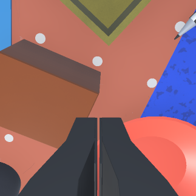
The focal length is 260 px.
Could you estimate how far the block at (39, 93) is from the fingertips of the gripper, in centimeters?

11.1 centimeters away.

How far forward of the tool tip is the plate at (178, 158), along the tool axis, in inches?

Approximately 6.0 inches.

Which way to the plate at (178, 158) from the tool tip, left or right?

Right, that's it.

